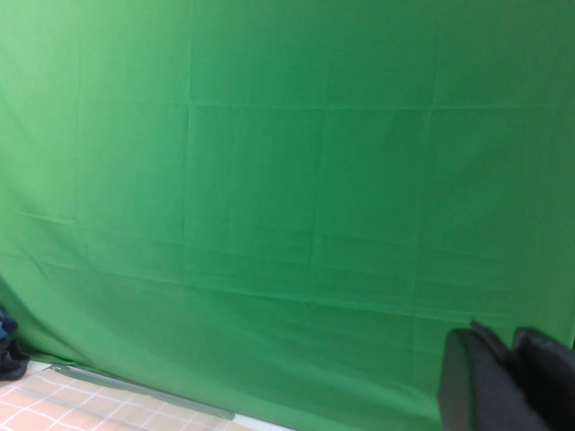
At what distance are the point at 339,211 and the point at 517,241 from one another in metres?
0.193

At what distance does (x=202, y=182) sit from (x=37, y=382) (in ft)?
1.189

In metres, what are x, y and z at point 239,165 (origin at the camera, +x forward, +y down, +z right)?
(0.658, -0.061, -0.058)

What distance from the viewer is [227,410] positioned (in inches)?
28.66

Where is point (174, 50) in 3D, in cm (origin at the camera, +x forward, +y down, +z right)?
(66.0, -20.0, -13.7)

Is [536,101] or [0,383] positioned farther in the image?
[0,383]

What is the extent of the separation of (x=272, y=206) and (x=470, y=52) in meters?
0.274

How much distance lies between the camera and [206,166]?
2.204 ft

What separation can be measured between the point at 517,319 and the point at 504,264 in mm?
63

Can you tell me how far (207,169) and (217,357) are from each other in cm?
24.6

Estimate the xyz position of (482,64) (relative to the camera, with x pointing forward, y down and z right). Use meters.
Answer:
(0.560, -0.155, 0.199)

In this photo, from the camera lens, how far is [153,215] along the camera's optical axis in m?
0.706

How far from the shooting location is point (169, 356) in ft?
2.419

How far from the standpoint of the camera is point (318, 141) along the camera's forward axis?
624 mm

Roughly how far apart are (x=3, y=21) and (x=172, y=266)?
40.0cm

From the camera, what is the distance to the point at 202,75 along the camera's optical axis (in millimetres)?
653

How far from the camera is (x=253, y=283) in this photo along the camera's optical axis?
67.8 cm

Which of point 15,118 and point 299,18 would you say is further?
point 15,118

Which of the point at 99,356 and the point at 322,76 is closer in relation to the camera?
the point at 322,76

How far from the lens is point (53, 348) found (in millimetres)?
793

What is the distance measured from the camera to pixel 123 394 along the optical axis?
0.736 meters
